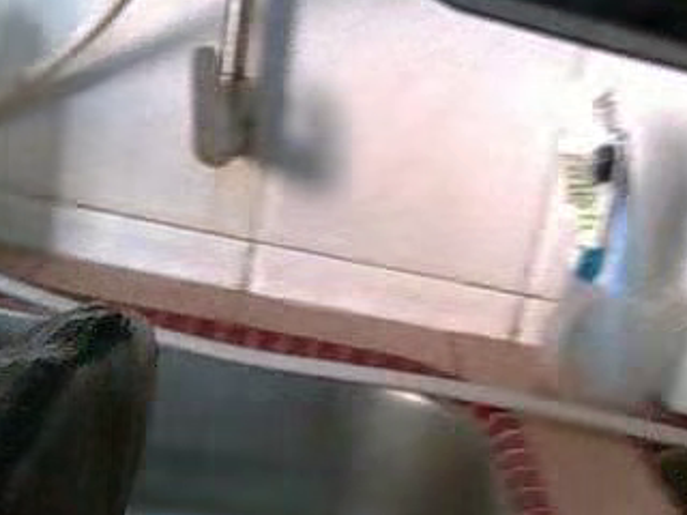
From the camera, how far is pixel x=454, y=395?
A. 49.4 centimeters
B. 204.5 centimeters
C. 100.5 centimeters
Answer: A.
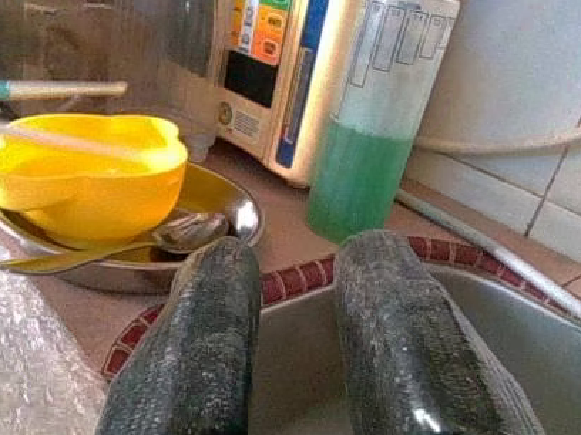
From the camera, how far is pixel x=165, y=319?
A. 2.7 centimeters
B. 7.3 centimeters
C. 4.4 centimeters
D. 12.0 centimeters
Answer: B.
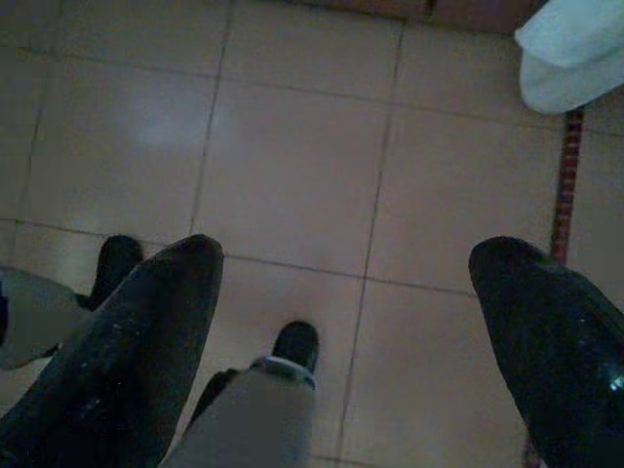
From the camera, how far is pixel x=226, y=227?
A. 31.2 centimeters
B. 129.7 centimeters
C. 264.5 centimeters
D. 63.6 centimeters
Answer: D.
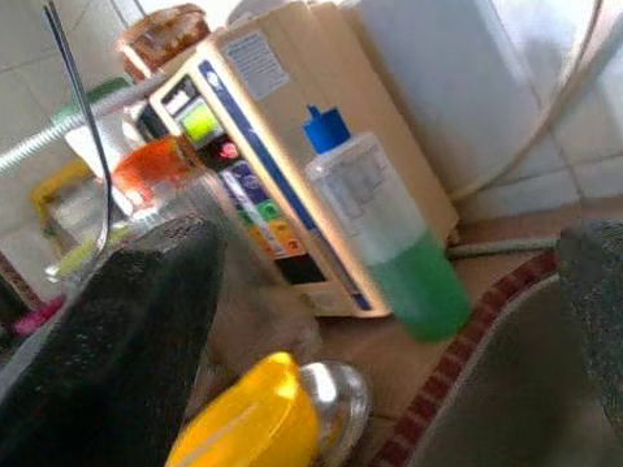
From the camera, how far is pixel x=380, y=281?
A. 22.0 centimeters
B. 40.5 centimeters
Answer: B.
